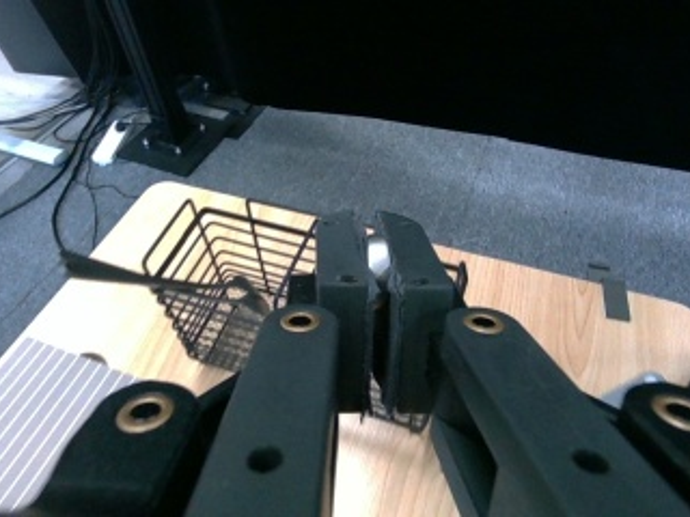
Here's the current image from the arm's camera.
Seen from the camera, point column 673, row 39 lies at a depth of 98.6 centimeters.
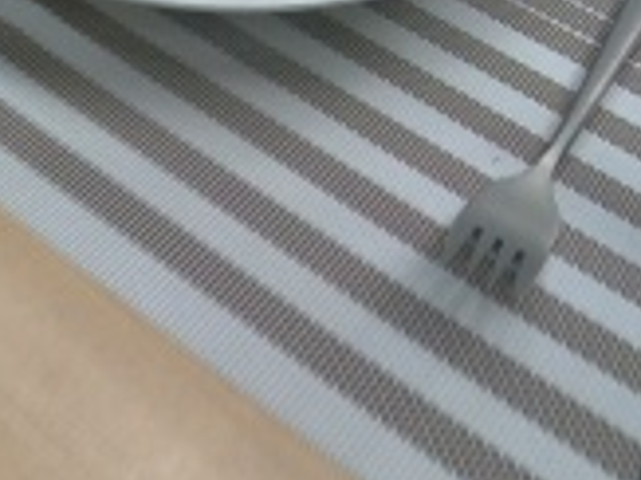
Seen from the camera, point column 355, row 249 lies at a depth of 22.3 centimeters.
